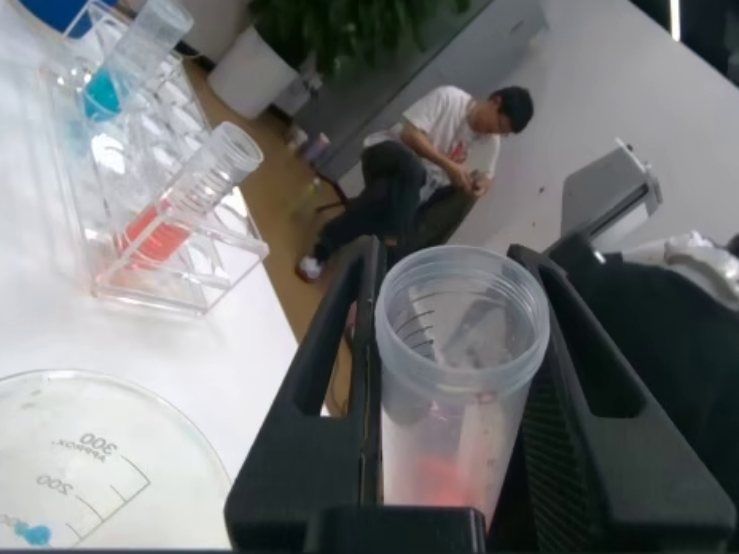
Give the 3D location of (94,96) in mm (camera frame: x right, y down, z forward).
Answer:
(-202, -133, 396)

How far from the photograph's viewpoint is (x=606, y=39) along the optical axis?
9.368ft

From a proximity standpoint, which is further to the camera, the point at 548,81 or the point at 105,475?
the point at 548,81

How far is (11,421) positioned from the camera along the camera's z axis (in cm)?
13.8

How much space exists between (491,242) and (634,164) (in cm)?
58.3

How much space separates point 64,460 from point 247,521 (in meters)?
0.12

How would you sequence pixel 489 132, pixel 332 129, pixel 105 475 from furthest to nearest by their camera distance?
pixel 332 129, pixel 489 132, pixel 105 475

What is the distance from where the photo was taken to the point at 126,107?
39.4cm

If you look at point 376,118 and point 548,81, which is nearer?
point 548,81

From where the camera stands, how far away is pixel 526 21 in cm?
296.6

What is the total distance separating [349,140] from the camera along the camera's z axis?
3360 mm

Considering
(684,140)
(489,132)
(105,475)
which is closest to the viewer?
(105,475)

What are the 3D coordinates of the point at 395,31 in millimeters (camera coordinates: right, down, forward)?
(137, -1238, 2607)

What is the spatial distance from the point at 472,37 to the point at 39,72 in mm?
2940

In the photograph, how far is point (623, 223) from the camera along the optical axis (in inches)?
72.75

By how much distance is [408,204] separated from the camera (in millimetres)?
2199

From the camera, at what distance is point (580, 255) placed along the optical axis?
1824 millimetres

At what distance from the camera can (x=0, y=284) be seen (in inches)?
10.78

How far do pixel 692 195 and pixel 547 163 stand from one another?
75.6 centimetres

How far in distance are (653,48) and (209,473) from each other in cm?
330.7

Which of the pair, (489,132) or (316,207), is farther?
(316,207)

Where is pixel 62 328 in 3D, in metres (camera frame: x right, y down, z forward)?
(-0.161, 0.027, 0.282)

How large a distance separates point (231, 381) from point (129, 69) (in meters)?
0.24
